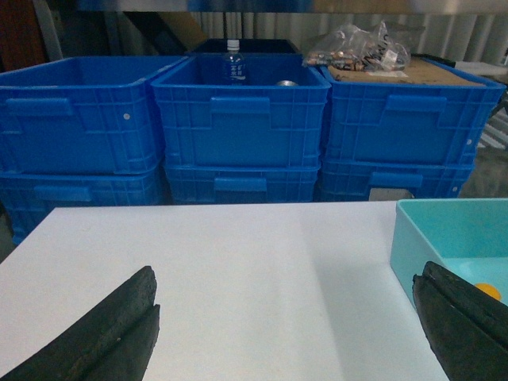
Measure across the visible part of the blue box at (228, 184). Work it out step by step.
True span ≈ 29.1 cm
Endpoints: (170, 184), (313, 184)
Span in pixels = 313 - 170 = 143 px
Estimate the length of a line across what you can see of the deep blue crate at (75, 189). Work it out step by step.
True span ≈ 32.3 cm
Endpoints: (6, 209), (161, 166)
Span in pixels = sqrt((161 - 6)^2 + (209 - 166)^2) = 161 px
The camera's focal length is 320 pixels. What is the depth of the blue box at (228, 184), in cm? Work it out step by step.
Depth = focal length * true span / span in pixels = 320 * 29.1 / 143 = 65.1 cm
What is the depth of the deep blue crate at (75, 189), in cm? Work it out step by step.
Depth = focal length * true span / span in pixels = 320 * 32.3 / 161 = 64.2 cm
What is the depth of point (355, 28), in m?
0.77
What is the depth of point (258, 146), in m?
0.61
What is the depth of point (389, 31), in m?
0.80
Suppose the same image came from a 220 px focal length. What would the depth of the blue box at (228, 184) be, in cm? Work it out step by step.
Depth = focal length * true span / span in pixels = 220 * 29.1 / 143 = 44.8 cm
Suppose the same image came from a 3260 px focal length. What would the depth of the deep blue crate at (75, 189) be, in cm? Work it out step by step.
Depth = focal length * true span / span in pixels = 3260 * 32.3 / 161 = 654.0 cm
